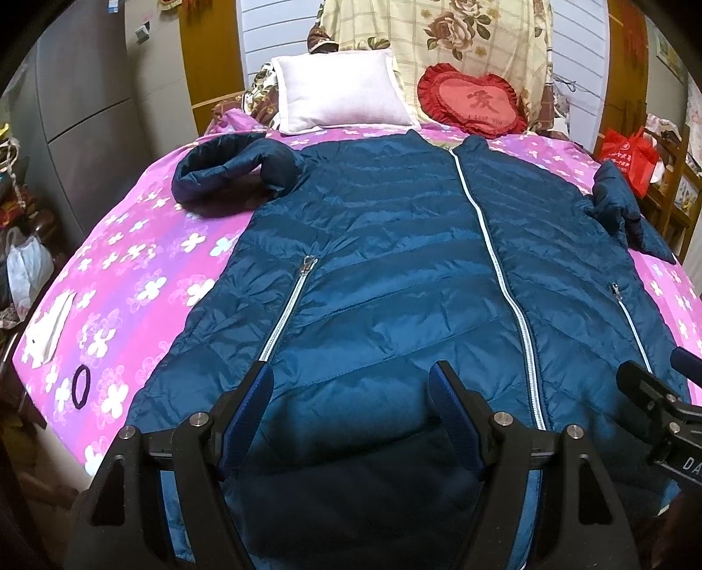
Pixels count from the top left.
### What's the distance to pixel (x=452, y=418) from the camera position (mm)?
86 mm.

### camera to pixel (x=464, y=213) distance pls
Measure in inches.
11.7 in.

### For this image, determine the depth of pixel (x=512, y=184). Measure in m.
0.373 m.

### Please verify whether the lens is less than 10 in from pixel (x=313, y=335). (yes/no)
Yes.

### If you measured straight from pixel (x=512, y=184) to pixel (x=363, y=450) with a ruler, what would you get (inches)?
17.8 in.

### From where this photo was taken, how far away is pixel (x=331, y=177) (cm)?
35.5 cm.

